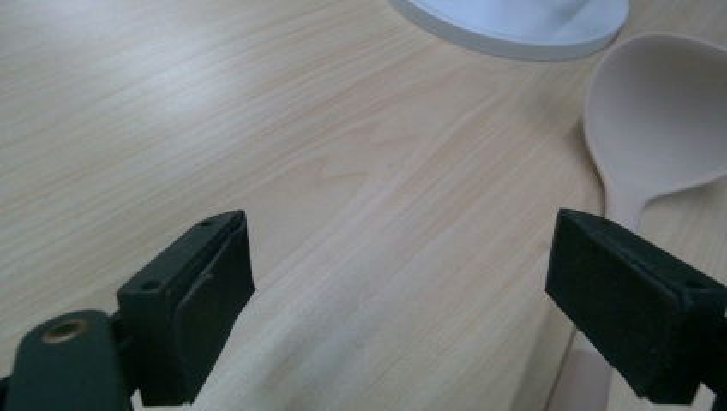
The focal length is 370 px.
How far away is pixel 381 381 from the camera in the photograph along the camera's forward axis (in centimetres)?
14.0

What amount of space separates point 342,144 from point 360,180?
0.03 meters

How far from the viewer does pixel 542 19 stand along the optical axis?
10.65 inches

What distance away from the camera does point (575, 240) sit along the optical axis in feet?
0.28

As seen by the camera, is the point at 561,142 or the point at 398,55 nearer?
the point at 561,142

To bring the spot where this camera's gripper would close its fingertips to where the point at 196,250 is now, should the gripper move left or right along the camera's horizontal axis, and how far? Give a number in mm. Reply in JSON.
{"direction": "left", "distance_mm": 44}

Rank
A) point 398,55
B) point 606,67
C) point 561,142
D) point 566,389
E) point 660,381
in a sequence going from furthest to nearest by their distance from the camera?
point 398,55 > point 561,142 > point 606,67 > point 566,389 > point 660,381

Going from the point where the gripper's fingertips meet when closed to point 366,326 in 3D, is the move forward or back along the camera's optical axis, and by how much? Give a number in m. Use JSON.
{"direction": "forward", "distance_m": 0.037}

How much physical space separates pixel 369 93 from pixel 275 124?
0.200 ft

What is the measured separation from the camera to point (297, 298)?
0.504 feet

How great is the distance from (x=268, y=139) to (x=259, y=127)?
0.034 feet

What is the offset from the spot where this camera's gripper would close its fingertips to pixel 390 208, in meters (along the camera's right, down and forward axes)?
(0.003, -0.006, 0.069)

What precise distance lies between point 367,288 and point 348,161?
6.9 cm

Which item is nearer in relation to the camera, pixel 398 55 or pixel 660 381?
pixel 660 381

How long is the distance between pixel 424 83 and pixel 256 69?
4.13 inches

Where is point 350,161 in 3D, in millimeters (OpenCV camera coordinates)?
(-7, -23, 195)

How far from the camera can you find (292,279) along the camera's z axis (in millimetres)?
158

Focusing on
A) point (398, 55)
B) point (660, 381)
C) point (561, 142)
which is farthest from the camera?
point (398, 55)

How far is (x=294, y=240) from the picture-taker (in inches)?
6.61

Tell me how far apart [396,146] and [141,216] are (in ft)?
0.43

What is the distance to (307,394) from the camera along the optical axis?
13.5 cm

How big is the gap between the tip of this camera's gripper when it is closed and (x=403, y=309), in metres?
0.06

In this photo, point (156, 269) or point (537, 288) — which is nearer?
point (156, 269)

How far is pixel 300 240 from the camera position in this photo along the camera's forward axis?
0.17 meters

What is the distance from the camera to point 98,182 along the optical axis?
0.17m

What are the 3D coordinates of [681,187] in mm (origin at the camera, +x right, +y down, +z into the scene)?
(166, -10, 193)

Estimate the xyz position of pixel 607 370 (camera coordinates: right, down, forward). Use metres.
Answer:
(0.098, 0.066, 0.148)
